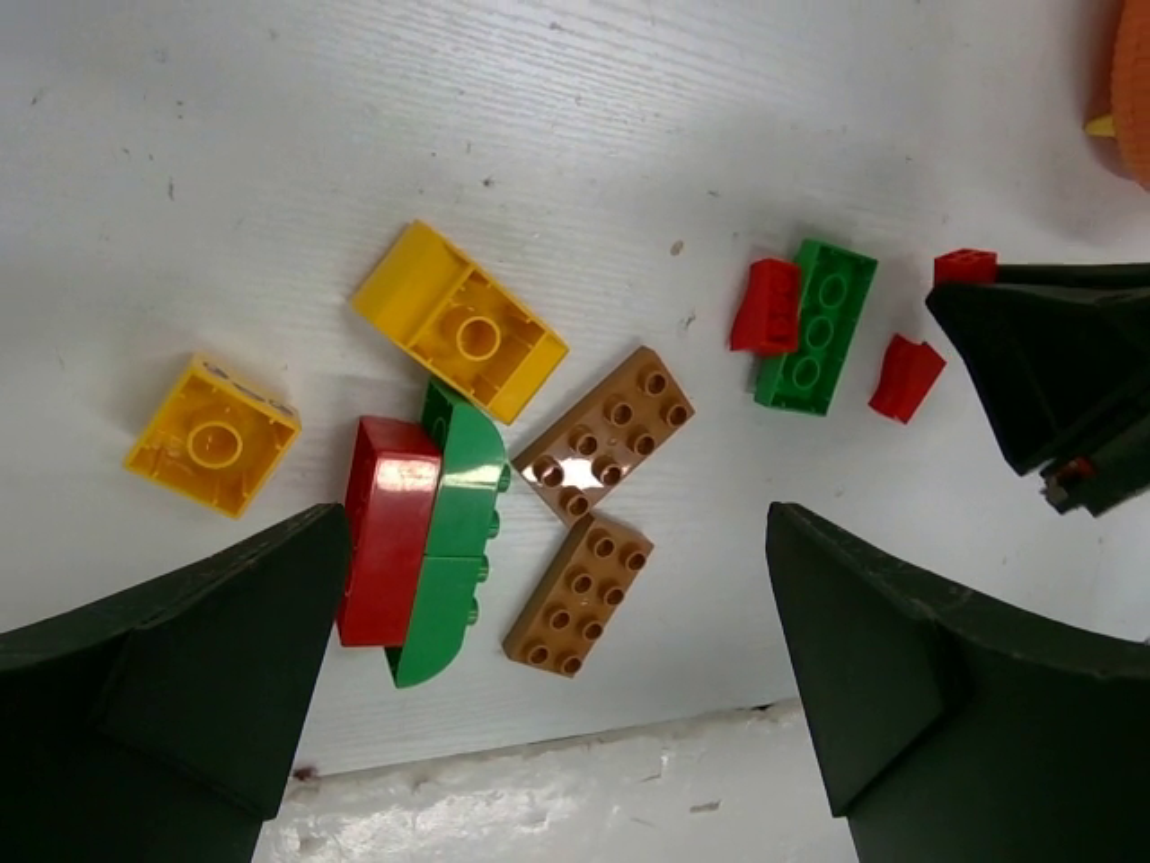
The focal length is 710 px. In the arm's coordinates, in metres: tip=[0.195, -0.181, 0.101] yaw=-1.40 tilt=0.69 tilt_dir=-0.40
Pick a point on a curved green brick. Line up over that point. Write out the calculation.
Curved green brick: at (464, 542)
Spot straight below the gripper: (472, 435)
Offset right in the image ≈ -0.004 m
Offset up in the image ≈ -0.034 m
Image right, in the arm's axes = (cos(yaw), sin(yaw)) = (cos(-1.40), sin(-1.40)) = (0.170, -0.985)
Image up, in the arm's axes = (-sin(yaw), cos(yaw)) = (0.985, 0.170)
Move = offset right × image right + offset up × image up = -0.004 × (0.170, -0.985) + (-0.034) × (0.985, 0.170) = (-0.034, -0.002) m
Goal = tip + move = (0.195, -0.181) + (-0.034, -0.002) = (0.161, -0.183) m
Distance to move = √((-0.034)² + (-0.002)²) = 0.034 m
Lined up already (within 0.02 m)? 0.034 ≥ 0.02, so no
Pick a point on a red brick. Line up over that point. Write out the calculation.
Red brick: at (387, 529)
Spot straight below the gripper: (472, 435)
Offset right in the image ≈ -0.027 m
Offset up in the image ≈ -0.025 m
Image right, in the arm's axes = (cos(yaw), sin(yaw)) = (cos(-1.40), sin(-1.40)) = (0.170, -0.985)
Image up, in the arm's axes = (-sin(yaw), cos(yaw)) = (0.985, 0.170)
Move = offset right × image right + offset up × image up = -0.027 × (0.170, -0.985) + (-0.025) × (0.985, 0.170) = (-0.029, 0.022) m
Goal = tip + move = (0.195, -0.181) + (-0.029, 0.022) = (0.166, -0.159) m
Distance to move = √((-0.029)² + 0.022²) = 0.036 m
Lined up already (within 0.02 m)? 0.036 ≥ 0.02, so no
